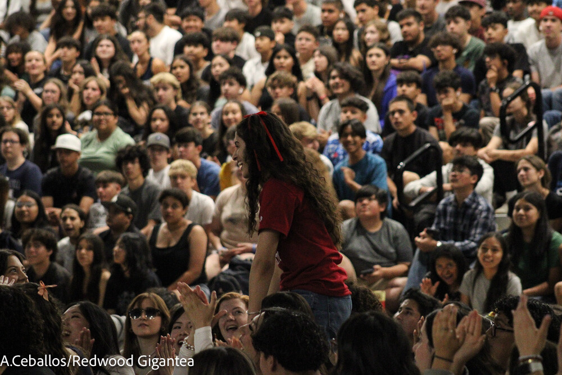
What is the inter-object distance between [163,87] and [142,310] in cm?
865

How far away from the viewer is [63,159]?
15.6 m

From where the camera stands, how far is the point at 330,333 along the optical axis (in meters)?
6.93

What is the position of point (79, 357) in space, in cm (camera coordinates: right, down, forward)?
(-88, 74, 684)

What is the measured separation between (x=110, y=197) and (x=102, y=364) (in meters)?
7.34

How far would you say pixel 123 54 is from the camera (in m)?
20.3

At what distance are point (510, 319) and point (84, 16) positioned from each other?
52.2ft

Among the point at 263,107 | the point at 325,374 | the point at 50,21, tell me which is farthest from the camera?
the point at 50,21

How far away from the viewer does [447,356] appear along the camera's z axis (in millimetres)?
5721

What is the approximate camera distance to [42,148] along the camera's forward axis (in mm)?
17015

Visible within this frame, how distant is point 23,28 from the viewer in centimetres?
2239

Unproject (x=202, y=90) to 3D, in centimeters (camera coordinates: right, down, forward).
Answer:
(-95, -117, 1882)

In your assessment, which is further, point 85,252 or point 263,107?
point 263,107

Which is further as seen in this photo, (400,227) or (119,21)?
(119,21)

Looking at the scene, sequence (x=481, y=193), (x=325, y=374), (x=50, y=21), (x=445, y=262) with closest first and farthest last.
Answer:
1. (x=325, y=374)
2. (x=445, y=262)
3. (x=481, y=193)
4. (x=50, y=21)

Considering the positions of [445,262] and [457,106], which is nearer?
[445,262]

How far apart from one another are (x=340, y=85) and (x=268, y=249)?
9.35 m

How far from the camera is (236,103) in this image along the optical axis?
15925mm

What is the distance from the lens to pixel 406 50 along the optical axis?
61.5 feet

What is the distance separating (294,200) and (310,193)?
10 cm

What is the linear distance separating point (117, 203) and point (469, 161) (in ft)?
10.1

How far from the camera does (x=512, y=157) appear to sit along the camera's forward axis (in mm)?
14349

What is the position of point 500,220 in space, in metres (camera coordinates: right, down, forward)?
(1.96, 0.30, 13.96)
